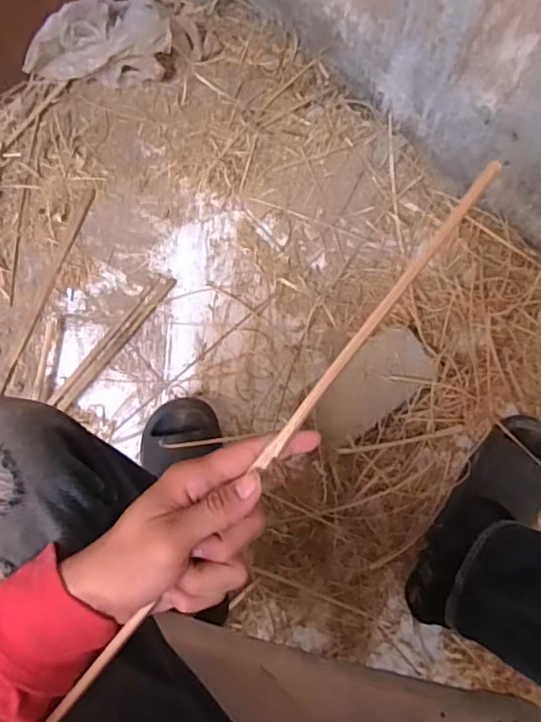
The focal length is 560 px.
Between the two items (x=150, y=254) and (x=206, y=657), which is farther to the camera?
(x=150, y=254)

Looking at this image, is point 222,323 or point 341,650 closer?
point 341,650

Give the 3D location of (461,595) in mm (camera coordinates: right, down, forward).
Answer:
(229, 279, 660)

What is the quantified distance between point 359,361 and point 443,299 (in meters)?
0.184

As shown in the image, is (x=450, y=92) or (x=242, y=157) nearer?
(x=450, y=92)

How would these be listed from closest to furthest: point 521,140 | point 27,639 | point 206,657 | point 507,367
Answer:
point 27,639, point 206,657, point 521,140, point 507,367

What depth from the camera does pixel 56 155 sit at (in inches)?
39.14

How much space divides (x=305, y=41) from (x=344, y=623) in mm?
992

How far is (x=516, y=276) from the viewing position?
2.907 ft

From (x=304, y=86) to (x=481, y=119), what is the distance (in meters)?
0.354

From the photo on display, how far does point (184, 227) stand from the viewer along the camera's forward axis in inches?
37.90

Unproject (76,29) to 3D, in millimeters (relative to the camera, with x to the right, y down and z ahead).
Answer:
(-335, -574, 969)

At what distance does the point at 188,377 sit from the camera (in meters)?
0.901

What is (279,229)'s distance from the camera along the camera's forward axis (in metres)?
0.958

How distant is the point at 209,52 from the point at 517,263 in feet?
2.208

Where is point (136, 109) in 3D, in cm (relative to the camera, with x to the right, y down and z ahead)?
(-24.2, -46.0, 102.0)

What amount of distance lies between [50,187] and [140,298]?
0.266m

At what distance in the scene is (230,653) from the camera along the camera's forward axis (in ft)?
1.881

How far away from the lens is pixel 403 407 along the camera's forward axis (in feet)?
2.716

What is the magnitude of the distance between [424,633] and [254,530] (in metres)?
0.583

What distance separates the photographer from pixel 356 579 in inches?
32.11

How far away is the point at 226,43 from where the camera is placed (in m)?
1.041

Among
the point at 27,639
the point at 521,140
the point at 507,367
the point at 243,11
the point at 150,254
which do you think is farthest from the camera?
the point at 243,11
